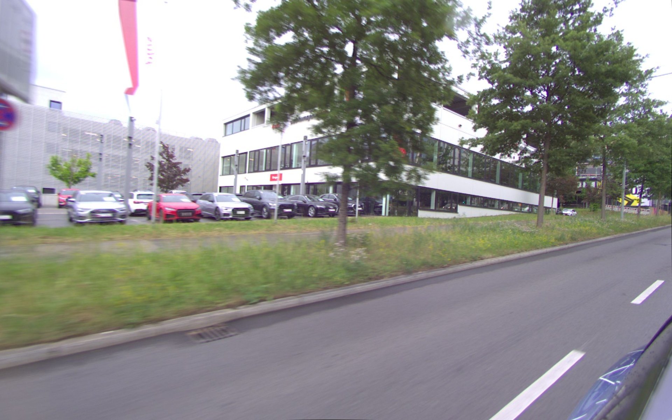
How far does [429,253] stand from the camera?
7821mm

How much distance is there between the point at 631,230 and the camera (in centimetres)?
2142

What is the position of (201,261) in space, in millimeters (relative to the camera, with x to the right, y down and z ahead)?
(-2446, 997, 6508)

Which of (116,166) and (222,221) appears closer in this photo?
(222,221)

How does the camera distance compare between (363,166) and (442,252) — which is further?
(442,252)

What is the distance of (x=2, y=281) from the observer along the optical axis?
16.0 feet

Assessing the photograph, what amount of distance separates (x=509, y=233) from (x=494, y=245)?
11.9 feet

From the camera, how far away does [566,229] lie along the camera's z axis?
16.4 metres

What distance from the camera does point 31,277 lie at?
488 centimetres

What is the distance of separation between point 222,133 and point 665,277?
4777 cm

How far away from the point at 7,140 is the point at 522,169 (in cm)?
5636

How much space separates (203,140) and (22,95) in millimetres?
57703

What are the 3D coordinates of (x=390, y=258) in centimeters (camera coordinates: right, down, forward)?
(129, 111, 765)

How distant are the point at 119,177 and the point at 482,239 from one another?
53566 millimetres

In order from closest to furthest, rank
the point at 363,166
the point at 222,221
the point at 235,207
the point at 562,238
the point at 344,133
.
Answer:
1. the point at 363,166
2. the point at 344,133
3. the point at 562,238
4. the point at 222,221
5. the point at 235,207

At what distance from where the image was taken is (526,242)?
1202 cm

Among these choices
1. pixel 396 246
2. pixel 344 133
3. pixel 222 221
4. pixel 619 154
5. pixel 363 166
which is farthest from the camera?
pixel 619 154

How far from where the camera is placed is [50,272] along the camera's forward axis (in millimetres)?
5189

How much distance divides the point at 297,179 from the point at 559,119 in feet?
71.0

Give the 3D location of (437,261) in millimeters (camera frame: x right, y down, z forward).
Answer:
(2503, 1267, 8211)

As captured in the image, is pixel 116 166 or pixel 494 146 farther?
pixel 116 166

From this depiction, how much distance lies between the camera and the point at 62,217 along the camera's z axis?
59.6ft

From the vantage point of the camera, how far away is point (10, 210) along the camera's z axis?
1263cm
